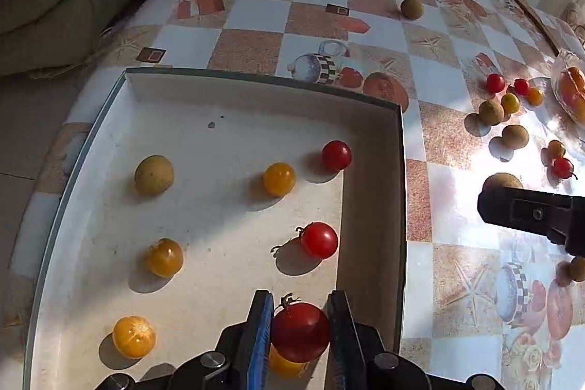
To grasp the red cherry tomato at (319, 239), what opening width is needed? Give it in mm. Roughly is fine.
Answer:
approx. 20 mm
